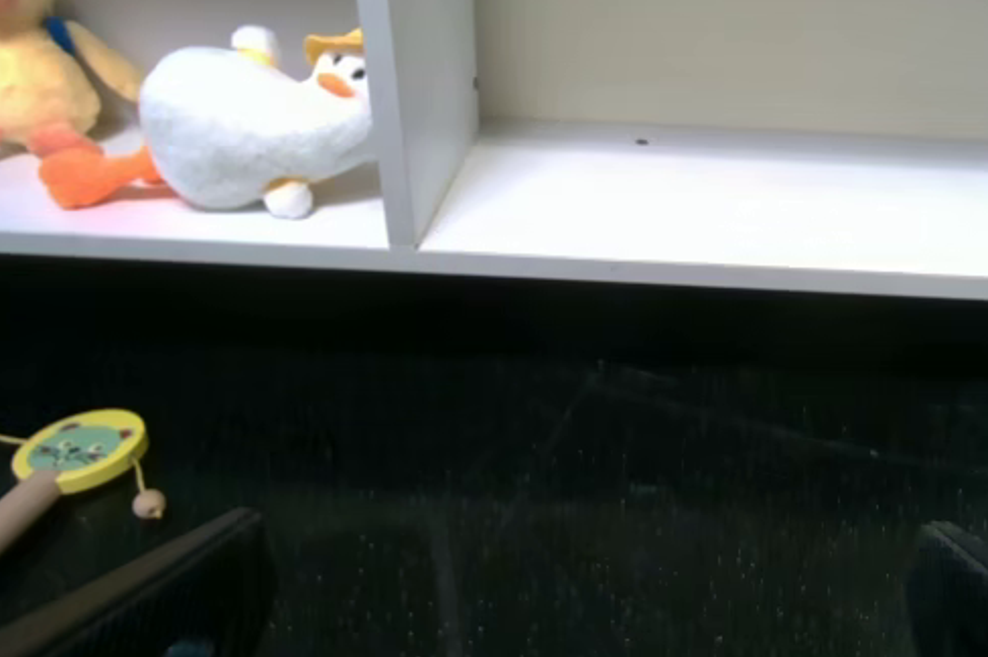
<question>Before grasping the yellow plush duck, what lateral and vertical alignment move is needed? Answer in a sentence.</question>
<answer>It needs 31.5 centimeters left and 0.8 centimeters up.</answer>
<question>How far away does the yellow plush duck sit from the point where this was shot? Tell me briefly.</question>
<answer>36.2 centimeters or so.</answer>
